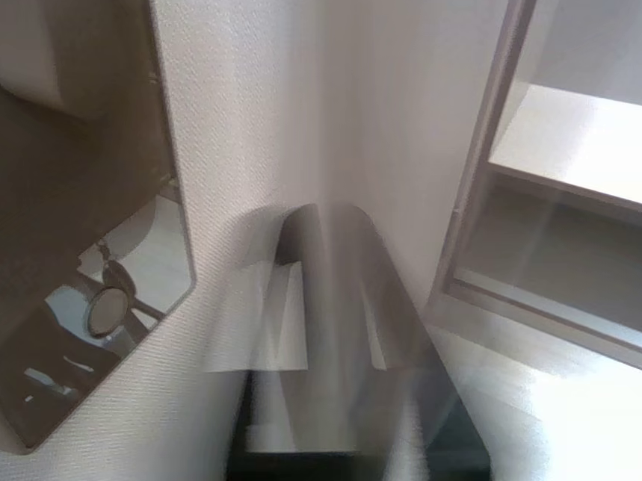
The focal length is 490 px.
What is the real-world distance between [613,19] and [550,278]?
626 mm

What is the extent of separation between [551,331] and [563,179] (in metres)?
0.387

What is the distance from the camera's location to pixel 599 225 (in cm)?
140.0

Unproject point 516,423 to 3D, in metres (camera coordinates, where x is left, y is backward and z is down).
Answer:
(-0.387, -1.001, 0.367)

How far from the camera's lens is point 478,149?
3.093ft

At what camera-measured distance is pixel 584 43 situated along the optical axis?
1.244 meters

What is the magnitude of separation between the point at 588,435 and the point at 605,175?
0.521 m

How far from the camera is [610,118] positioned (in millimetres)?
1196

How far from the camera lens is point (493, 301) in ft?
3.963

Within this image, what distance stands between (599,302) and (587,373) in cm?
18.7

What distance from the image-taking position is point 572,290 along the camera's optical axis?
47.95 inches

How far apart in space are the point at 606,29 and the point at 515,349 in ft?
2.595

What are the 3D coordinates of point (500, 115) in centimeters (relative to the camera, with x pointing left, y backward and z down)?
(-33.9, -95.5, -23.8)

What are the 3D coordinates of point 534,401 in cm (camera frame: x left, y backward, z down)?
(-44.3, -104.6, 33.6)

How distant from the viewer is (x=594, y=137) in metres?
1.131

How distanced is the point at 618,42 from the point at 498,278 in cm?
62.7

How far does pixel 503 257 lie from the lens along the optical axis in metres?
1.288

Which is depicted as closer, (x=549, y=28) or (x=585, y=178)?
(x=585, y=178)

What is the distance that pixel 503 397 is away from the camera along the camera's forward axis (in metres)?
1.043
